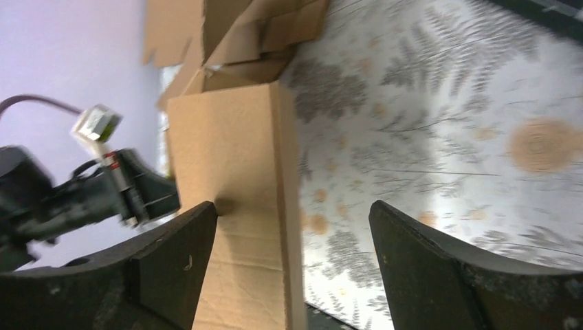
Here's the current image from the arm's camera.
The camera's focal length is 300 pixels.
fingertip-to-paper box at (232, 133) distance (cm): 5
